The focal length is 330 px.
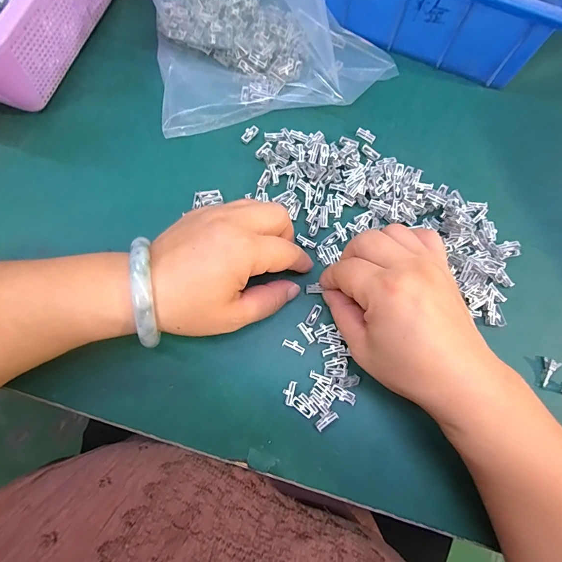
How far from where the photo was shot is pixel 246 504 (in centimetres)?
20.1

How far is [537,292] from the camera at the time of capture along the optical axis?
0.845 feet

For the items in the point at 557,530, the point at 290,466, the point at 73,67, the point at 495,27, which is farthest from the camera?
the point at 73,67

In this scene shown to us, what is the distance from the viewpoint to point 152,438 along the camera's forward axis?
22.7cm

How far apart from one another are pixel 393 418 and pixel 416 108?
0.852 ft

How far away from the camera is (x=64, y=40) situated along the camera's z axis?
0.872ft

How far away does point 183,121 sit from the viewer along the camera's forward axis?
0.277m

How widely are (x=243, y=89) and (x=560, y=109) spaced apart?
28.0cm

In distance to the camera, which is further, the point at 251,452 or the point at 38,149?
the point at 38,149

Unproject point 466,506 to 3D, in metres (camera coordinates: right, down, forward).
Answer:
(0.119, 0.144, 0.214)

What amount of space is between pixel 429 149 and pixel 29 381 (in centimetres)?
35.1

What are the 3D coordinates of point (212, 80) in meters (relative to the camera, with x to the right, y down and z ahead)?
(-0.059, -0.174, 0.290)

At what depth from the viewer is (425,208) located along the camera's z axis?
0.871 ft

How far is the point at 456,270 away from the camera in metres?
0.241

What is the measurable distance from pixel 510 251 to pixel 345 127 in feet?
0.554

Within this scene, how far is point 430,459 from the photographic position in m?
0.225

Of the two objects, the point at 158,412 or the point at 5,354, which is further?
the point at 158,412

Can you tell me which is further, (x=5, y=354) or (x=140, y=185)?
(x=140, y=185)

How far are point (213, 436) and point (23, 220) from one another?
0.218 metres

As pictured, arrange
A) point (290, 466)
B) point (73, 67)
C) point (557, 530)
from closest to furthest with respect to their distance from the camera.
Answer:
point (557, 530) < point (290, 466) < point (73, 67)

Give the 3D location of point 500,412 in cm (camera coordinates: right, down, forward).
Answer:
(11.0, 6.6, 16.8)

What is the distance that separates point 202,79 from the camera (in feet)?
0.944

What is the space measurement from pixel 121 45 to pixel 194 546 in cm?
38.5
